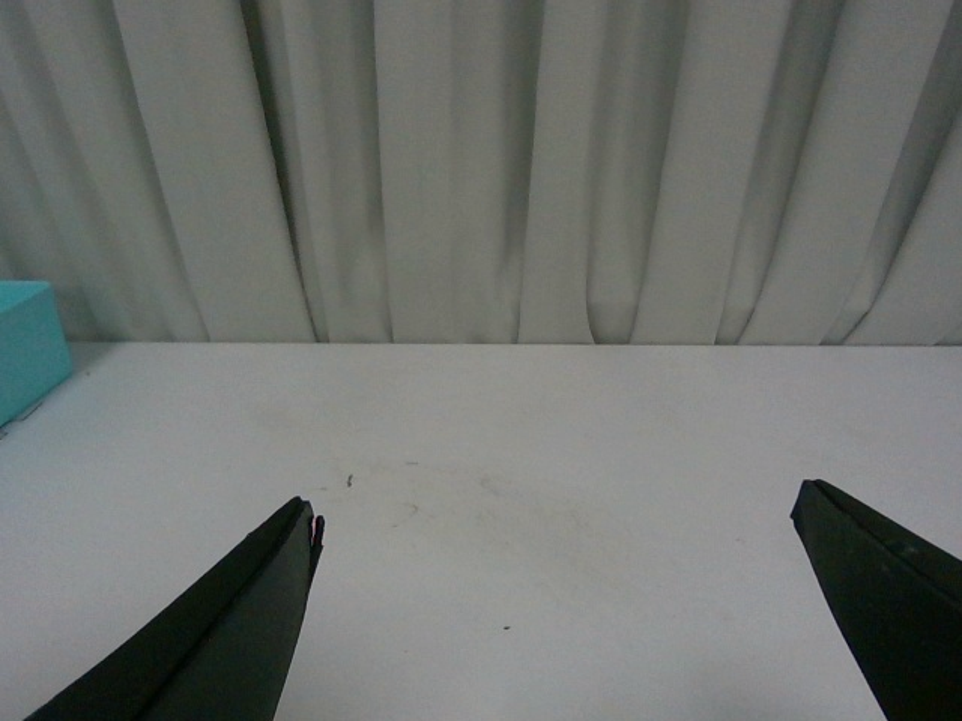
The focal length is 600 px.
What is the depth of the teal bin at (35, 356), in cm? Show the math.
Real size: about 12.0 cm
Opposite edges: (36, 281), (36, 403)
Apparent size = 403 - 281 = 122 px
Depth = focal length * real size / apparent size = 600 * 12.0 / 122 = 59.0 cm
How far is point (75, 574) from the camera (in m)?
0.414
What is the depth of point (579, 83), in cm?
49.6
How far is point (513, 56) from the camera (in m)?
0.499
